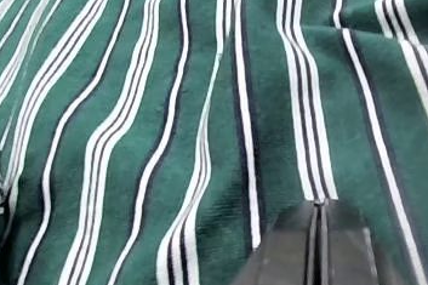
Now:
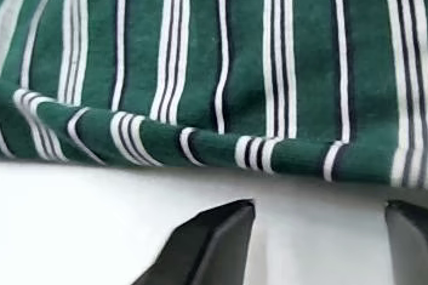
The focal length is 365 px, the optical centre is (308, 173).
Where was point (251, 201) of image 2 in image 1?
moved
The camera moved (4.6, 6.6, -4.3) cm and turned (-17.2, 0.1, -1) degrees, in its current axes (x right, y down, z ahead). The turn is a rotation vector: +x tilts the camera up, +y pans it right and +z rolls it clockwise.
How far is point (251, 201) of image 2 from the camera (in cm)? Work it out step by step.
Match in image 1: it moved, so can't triangulate
Depth ~ 8.9 cm
